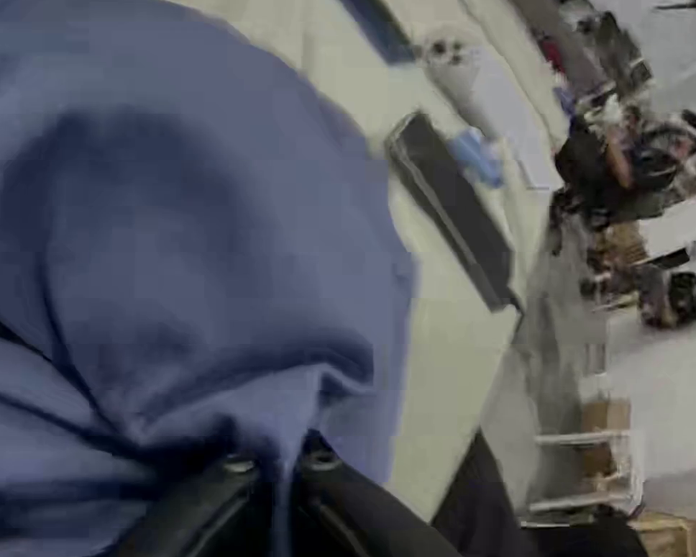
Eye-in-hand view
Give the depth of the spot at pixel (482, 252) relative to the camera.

32.5 centimetres

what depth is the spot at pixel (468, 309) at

29.4 centimetres

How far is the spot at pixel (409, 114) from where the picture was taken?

30.9 centimetres

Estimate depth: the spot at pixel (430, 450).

23.4 centimetres

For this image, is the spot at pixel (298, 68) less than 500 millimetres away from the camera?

Yes

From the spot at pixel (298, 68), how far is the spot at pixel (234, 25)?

4.8 centimetres

